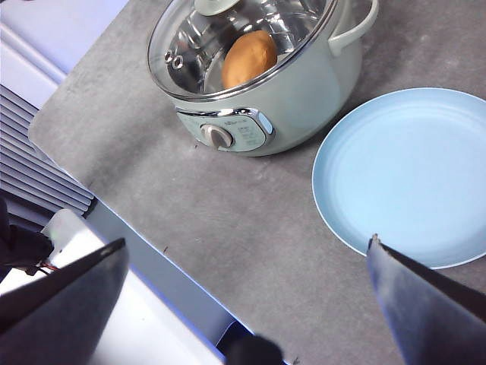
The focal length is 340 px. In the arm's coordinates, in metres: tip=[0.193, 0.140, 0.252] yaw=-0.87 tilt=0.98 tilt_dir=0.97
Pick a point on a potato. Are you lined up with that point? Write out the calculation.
Potato: pixel (252, 55)
Where the gripper would land if lowered straight down: (343, 337)
Gap right in the picture ≈ -0.045 m
Gap up in the picture ≈ 0.285 m
Picture right, in the arm's axes = (cos(yaw), sin(yaw)) = (cos(-0.87), sin(-0.87)) = (0.645, -0.764)
Picture up, in the arm's axes = (-sin(yaw), cos(yaw)) = (0.764, 0.645)
Move = gap right × picture right + gap up × picture up = -0.045 × (0.645, -0.764) + 0.285 × (0.764, 0.645) = (0.189, 0.218) m
Target = tip + move = (0.193, 0.140) + (0.189, 0.218) = (0.382, 0.358) m
Length of the move = √(0.189² + 0.218²) = 0.289 m
Lined up (within 0.02 m)? 0.289 ≥ 0.02, so no
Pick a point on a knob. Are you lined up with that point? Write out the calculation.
Knob: pixel (216, 137)
Where the gripper would land if lowered straight down: (343, 337)
Gap right in the picture ≈ -0.097 m
Gap up in the picture ≈ 0.198 m
Picture right, in the arm's axes = (cos(yaw), sin(yaw)) = (cos(-0.87), sin(-0.87)) = (0.645, -0.764)
Picture up, in the arm's axes = (-sin(yaw), cos(yaw)) = (0.764, 0.645)
Move = gap right × picture right + gap up × picture up = -0.097 × (0.645, -0.764) + 0.198 × (0.764, 0.645) = (0.089, 0.202) m
Target = tip + move = (0.193, 0.140) + (0.089, 0.202) = (0.282, 0.342) m
Length of the move = √(0.089² + 0.202²) = 0.221 m
Lined up (within 0.02 m)? 0.221 ≥ 0.02, so no
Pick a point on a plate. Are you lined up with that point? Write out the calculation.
Plate: pixel (399, 171)
Where the gripper would land if lowered straight down: (343, 337)
Gap right in the picture ≈ 0.085 m
Gap up in the picture ≈ 0.158 m
Picture right, in the arm's axes = (cos(yaw), sin(yaw)) = (cos(-0.87), sin(-0.87)) = (0.645, -0.764)
Picture up, in the arm's axes = (-sin(yaw), cos(yaw)) = (0.764, 0.645)
Move = gap right × picture right + gap up × picture up = 0.085 × (0.645, -0.764) + 0.158 × (0.764, 0.645) = (0.176, 0.037) m
Target = tip + move = (0.193, 0.140) + (0.176, 0.037) = (0.369, 0.177) m
Length of the move = √(0.176² + 0.037²) = 0.180 m
Lined up (within 0.02 m)? 0.180 ≥ 0.02, so no
